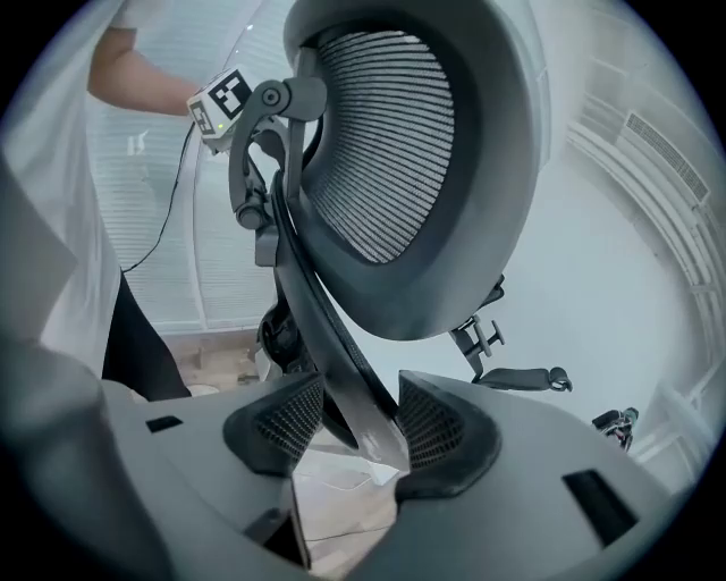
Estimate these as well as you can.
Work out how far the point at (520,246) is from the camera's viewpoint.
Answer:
4.5 ft.
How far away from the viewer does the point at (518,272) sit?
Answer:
4.6 ft.
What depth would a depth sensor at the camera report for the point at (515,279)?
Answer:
4.7 ft.
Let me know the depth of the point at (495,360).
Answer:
5.1 ft.
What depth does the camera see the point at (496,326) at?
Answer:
4.3 ft.
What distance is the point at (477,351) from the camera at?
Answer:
3.5 ft.
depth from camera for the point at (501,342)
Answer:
4.2 ft.
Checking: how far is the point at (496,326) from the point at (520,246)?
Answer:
2.9 ft.
